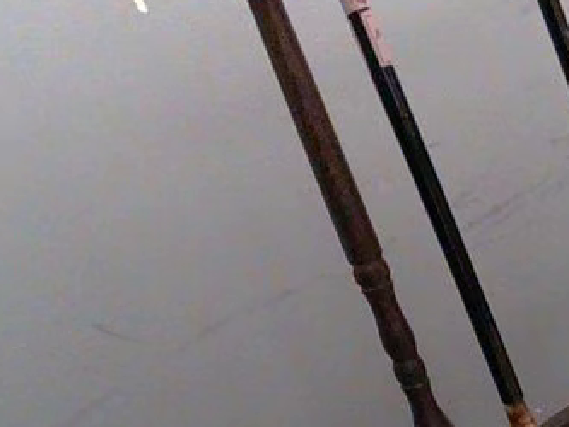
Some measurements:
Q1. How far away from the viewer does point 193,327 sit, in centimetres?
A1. 37.7 cm

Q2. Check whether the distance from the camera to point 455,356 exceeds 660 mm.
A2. no

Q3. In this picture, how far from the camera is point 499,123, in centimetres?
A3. 41.6 cm

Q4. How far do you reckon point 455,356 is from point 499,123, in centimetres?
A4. 14.9 cm

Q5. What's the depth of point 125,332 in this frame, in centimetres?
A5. 36.8 cm

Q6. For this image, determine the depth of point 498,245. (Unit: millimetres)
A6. 422 mm

